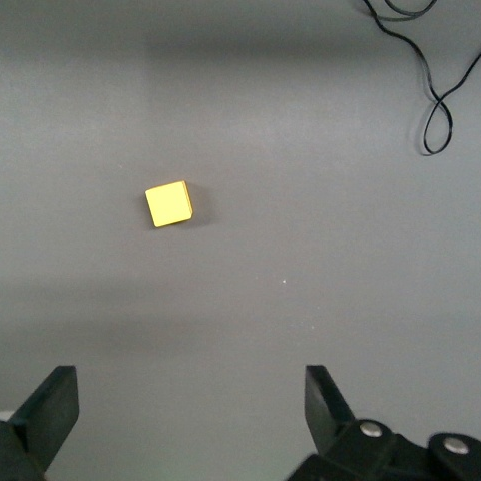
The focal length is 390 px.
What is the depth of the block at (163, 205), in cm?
51.4
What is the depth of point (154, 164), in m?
0.549
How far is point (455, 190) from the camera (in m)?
0.558
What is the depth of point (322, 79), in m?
0.530
